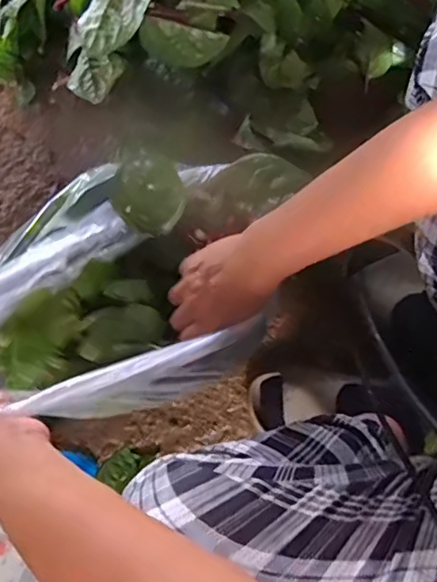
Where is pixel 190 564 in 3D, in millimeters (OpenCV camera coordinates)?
(-15, 157, 331)

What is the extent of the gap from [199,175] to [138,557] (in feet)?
1.20

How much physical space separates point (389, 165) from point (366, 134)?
48.4 cm

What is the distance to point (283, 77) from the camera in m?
0.79

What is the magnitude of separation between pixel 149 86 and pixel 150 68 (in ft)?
0.08

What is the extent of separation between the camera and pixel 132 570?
0.32m

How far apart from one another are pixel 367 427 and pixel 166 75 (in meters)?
0.53

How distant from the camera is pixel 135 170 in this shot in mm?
534

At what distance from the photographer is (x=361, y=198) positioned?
41.4 centimetres

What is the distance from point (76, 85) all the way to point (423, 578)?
68.9 centimetres

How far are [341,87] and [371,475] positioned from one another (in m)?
0.59

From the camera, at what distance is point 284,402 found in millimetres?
696

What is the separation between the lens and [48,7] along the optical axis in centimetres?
80.0

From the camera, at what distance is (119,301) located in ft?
1.81

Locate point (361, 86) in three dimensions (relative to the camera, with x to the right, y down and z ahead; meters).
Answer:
(0.221, -0.316, 0.795)

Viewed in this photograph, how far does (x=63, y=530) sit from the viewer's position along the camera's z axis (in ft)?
1.11

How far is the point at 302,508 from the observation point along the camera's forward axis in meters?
0.39

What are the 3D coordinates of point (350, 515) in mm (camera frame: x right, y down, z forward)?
(96, 158, 398)
